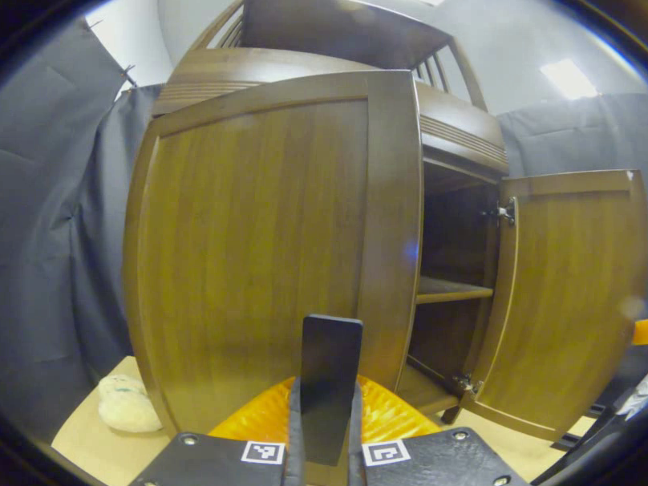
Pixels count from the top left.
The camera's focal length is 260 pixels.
The spot at (x=204, y=354) is at a depth of 15.9 cm.
The spot at (x=320, y=65) appears at a camera distance of 20.3 cm.
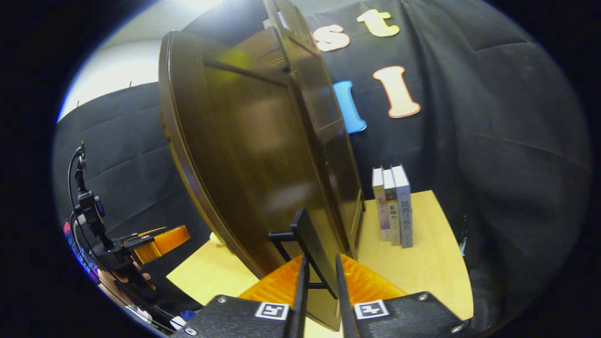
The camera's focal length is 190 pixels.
The spot at (x=252, y=208) is at a depth of 14.4 cm.
The spot at (x=282, y=217) appears at a camera distance of 18.2 cm.
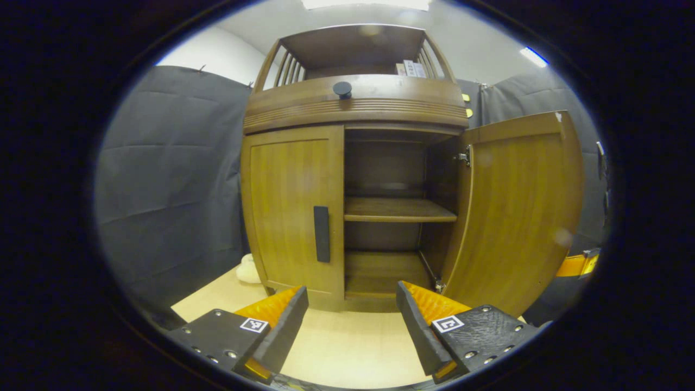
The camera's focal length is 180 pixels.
The spot at (x=270, y=316) is at a depth of 8.1 cm.
The spot at (x=362, y=244) appears at a camera distance of 78.6 cm.
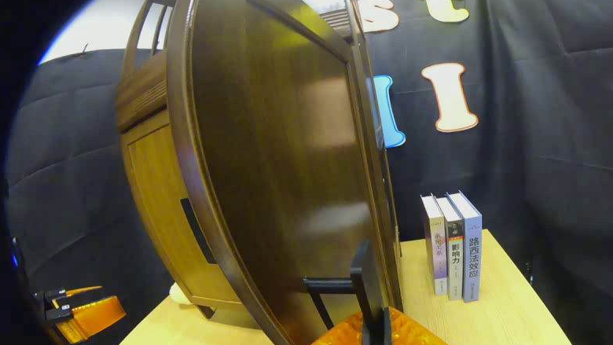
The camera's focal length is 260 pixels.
The spot at (x=445, y=122) is at a depth of 78.2 cm.
The spot at (x=565, y=130) appears at a camera distance of 41.1 cm.
